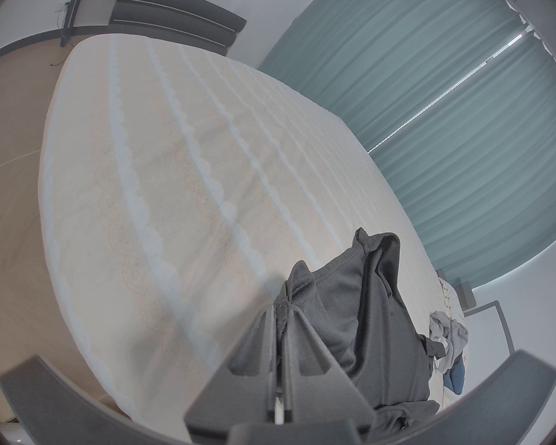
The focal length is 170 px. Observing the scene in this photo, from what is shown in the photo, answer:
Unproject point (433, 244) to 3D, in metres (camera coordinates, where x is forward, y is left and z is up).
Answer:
(1.242, -1.403, -0.208)

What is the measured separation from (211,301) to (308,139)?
40.5cm

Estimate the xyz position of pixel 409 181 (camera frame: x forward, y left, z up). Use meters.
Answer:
(1.233, -1.113, 0.338)

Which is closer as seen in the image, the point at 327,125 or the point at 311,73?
the point at 327,125

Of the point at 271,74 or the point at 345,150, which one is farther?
the point at 271,74

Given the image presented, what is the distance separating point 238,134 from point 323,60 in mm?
1811

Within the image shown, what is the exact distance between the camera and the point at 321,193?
0.992 ft

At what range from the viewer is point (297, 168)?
290 mm

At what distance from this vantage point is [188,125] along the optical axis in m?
0.18

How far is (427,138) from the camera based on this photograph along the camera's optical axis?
1.03 meters

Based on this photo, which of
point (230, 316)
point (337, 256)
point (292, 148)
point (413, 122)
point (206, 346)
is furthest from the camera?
point (413, 122)

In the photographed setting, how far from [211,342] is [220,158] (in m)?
0.18

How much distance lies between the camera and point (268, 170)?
0.772 feet

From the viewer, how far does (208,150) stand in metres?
0.18

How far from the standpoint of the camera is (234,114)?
9.88 inches

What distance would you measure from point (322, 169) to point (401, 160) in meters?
1.33

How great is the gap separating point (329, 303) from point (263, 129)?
0.29m

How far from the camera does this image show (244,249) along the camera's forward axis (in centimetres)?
15.8

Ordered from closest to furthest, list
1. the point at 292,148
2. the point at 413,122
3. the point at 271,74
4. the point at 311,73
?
1. the point at 292,148
2. the point at 413,122
3. the point at 311,73
4. the point at 271,74

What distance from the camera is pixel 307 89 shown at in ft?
4.77

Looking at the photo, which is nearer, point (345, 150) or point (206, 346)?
point (206, 346)

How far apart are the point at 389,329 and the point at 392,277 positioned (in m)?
0.10

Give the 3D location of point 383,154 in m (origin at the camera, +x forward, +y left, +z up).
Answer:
(1.290, -0.907, 0.574)
